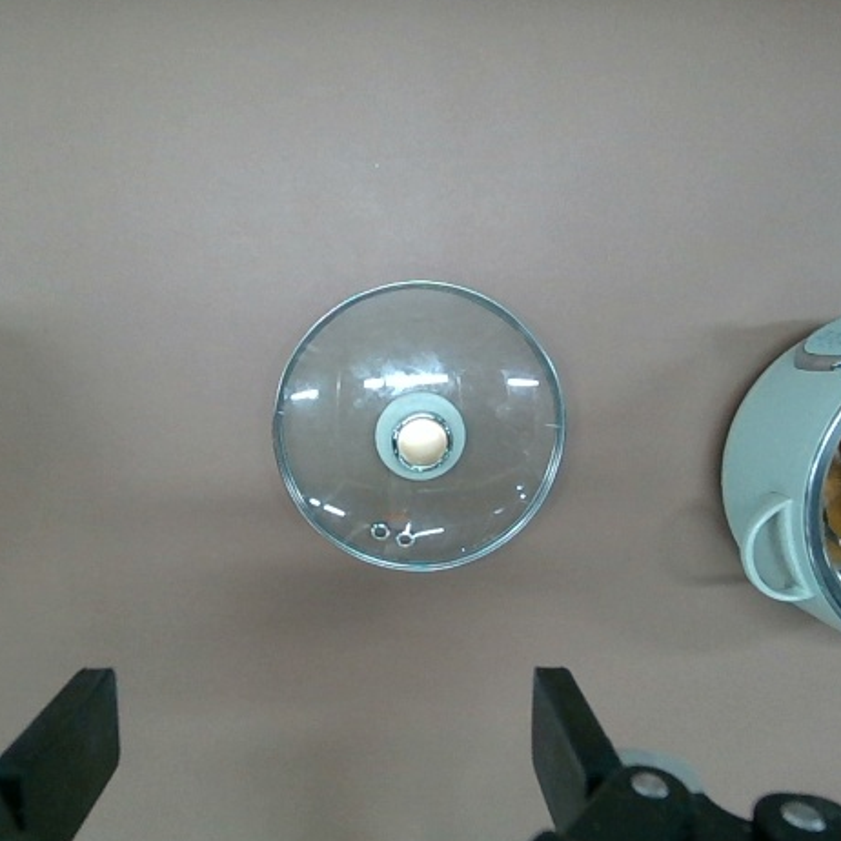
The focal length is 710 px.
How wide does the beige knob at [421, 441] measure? 4.0 cm
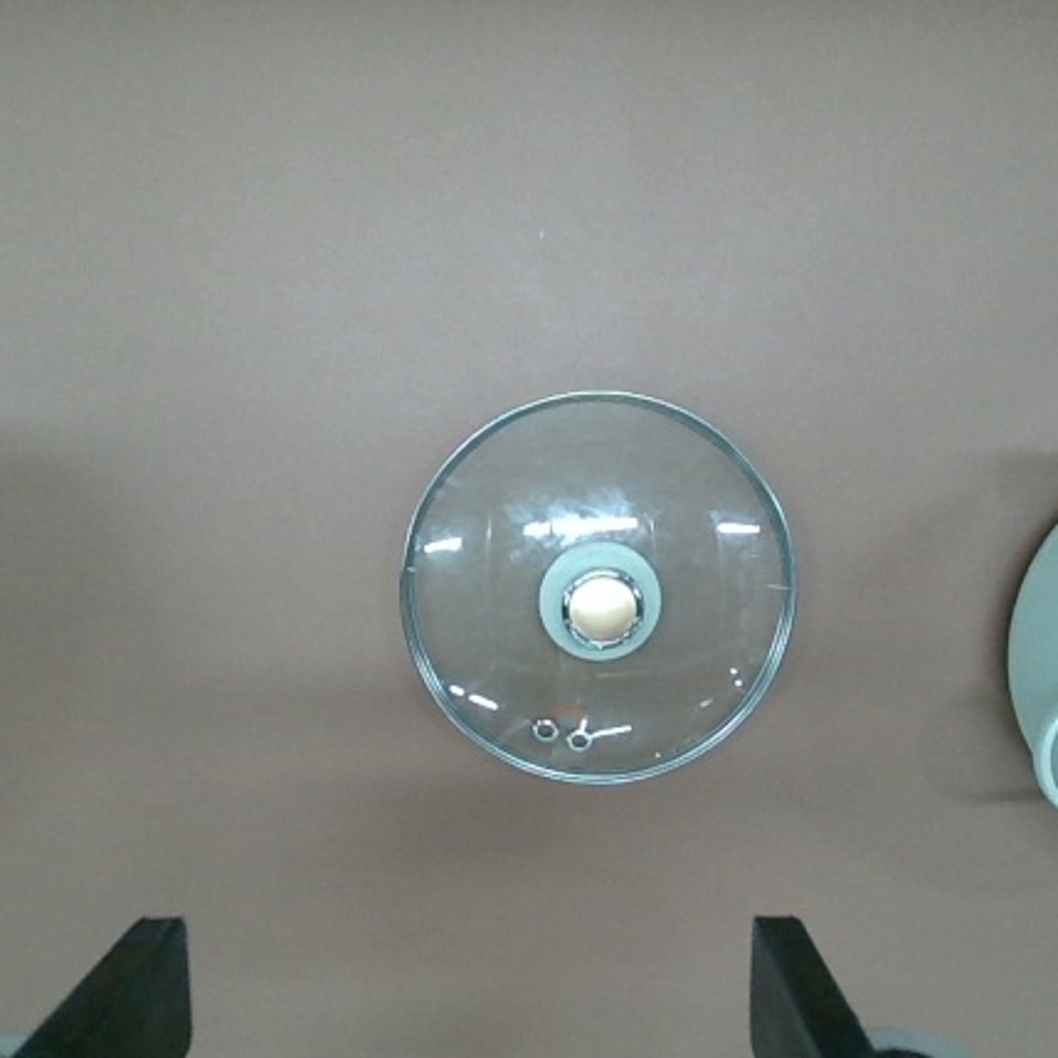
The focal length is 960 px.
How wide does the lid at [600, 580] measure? 23.7 cm
